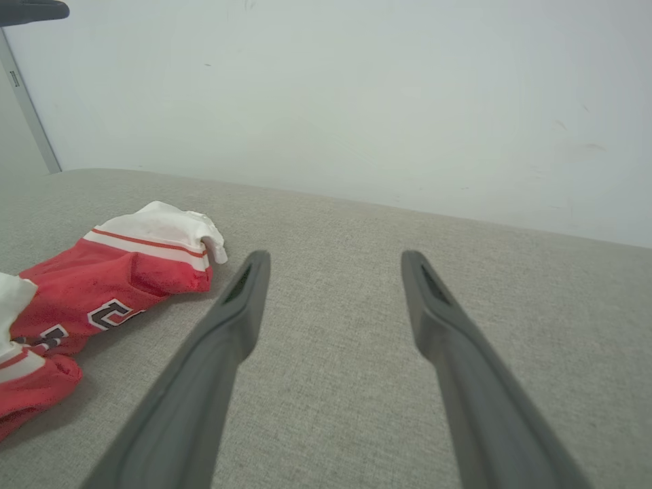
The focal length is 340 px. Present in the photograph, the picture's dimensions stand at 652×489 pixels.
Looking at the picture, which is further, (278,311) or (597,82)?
(597,82)

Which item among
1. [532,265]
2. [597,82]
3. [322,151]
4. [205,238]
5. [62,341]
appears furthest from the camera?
[322,151]

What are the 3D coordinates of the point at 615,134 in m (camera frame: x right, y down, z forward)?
(0.403, -0.154, 0.435)

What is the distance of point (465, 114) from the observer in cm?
49.6

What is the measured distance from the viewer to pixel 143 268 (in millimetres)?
257

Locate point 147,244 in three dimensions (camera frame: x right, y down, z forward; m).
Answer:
(-0.149, 0.000, 0.277)

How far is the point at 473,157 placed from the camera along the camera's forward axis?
52.3cm

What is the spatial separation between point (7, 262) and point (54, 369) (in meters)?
0.23

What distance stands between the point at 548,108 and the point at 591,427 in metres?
0.43

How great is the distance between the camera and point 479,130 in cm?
49.9

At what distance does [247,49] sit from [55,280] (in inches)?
20.08

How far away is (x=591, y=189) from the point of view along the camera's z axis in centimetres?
48.0

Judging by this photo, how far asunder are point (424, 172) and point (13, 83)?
1.03m

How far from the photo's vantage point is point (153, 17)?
610 mm

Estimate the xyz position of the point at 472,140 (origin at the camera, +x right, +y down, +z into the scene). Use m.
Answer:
(0.230, -0.163, 0.511)

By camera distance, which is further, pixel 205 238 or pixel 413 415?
pixel 205 238

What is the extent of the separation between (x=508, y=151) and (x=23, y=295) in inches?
22.84

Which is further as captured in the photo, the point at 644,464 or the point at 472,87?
the point at 472,87

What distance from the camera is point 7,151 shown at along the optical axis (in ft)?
2.73

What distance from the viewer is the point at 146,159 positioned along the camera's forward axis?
31.59 inches

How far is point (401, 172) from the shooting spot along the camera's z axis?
57.9cm

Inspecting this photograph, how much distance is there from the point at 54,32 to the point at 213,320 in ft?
3.25

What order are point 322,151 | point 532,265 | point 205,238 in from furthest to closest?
point 322,151
point 532,265
point 205,238
